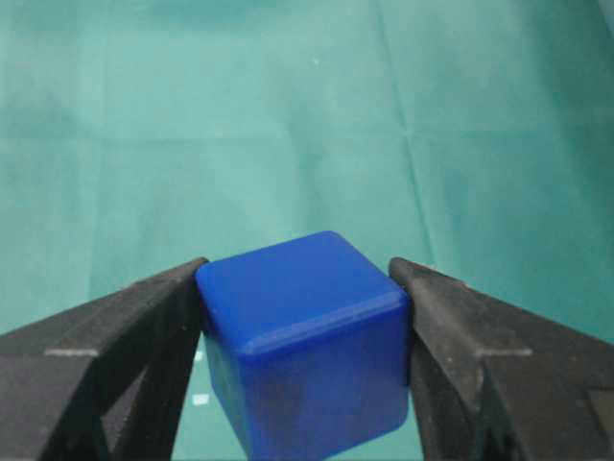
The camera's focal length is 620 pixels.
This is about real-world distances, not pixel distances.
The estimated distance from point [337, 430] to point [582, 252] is 384 mm.
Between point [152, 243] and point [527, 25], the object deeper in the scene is point [527, 25].
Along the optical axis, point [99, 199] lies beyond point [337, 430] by 308 mm.
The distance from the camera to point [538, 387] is 79 mm.
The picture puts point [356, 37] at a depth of 506 mm.
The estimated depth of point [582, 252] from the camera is 457 mm.
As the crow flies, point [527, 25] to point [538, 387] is 515 mm.
